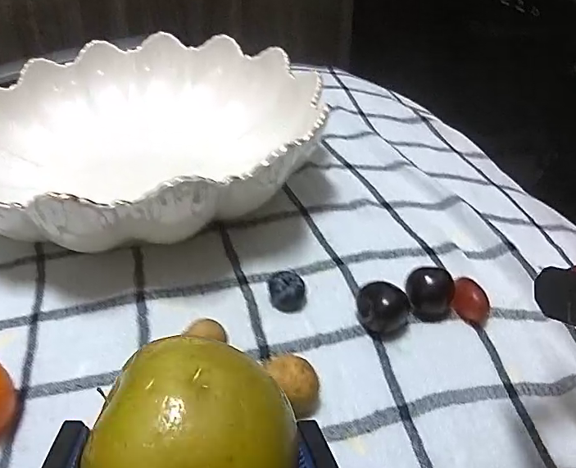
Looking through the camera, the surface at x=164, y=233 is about 11 in away.
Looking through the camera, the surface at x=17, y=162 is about 14 in away.
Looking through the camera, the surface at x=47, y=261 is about 12 in away.
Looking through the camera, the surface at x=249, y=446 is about 3 in away.
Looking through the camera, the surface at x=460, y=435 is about 8 in away.
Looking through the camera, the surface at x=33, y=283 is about 11 in away.
